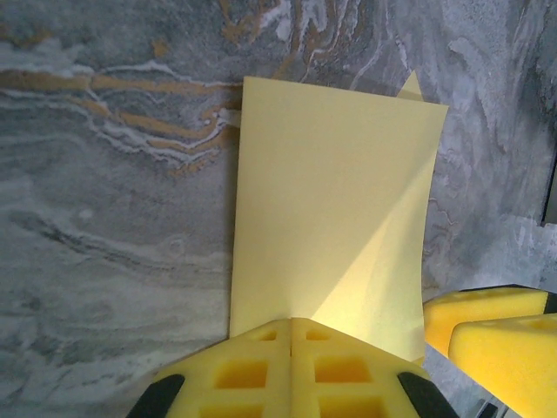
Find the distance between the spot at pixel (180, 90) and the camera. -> I'd estimate 6 cm.
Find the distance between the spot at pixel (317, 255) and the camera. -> I'd estimate 9 cm.
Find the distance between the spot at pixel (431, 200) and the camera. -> I'd estimate 15 cm.
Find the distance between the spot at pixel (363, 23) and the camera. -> I'd estimate 9 cm.
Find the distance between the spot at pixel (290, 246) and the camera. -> I'd estimate 9 cm.
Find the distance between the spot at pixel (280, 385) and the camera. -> I'd estimate 6 cm.
